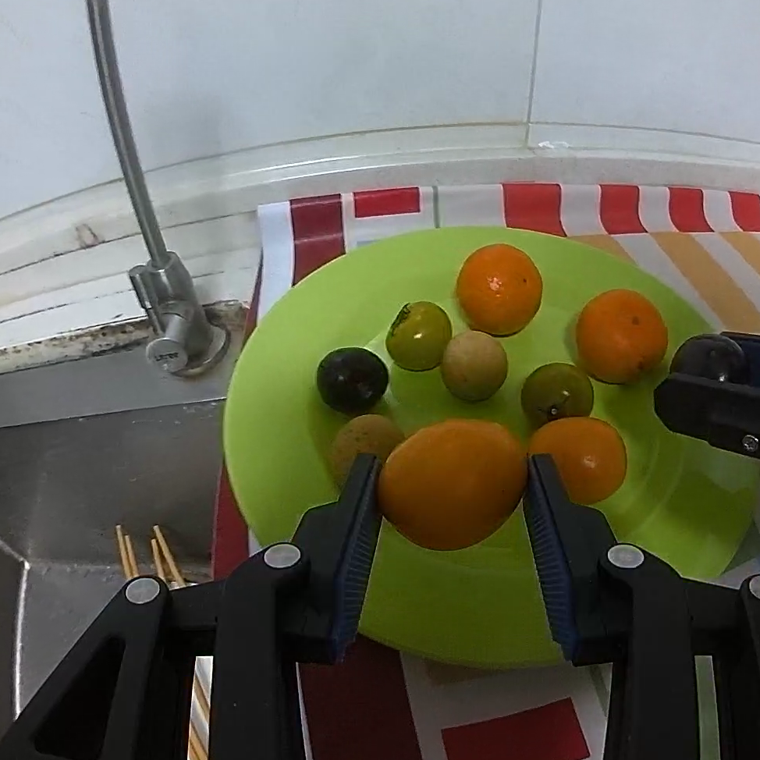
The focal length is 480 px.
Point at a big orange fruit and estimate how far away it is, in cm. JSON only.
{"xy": [620, 331], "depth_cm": 18.6}
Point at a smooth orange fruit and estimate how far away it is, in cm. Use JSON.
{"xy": [456, 478], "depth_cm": 10.3}
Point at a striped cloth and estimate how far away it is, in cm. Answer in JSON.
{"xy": [412, 743], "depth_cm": 10.4}
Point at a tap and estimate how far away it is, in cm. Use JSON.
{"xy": [186, 345], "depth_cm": 20.3}
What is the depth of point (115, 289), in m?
0.256
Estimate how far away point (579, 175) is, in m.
0.310
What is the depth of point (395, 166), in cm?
27.7
